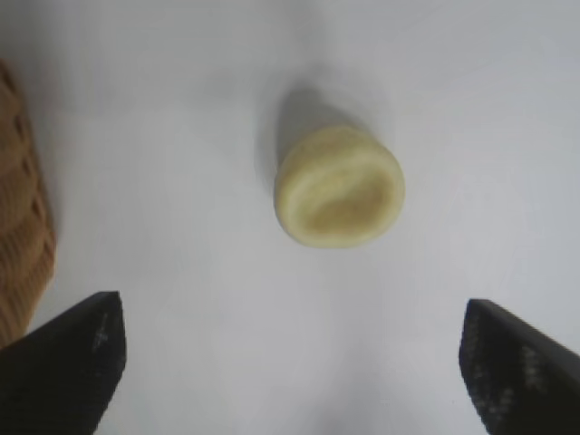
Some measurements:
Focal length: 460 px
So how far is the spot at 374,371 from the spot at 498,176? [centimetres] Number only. 14.2
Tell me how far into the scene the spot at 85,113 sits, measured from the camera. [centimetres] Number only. 22.9
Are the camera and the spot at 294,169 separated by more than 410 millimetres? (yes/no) no
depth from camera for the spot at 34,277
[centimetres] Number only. 21.0
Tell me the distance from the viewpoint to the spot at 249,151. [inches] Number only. 9.0
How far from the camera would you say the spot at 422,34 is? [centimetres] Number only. 20.5
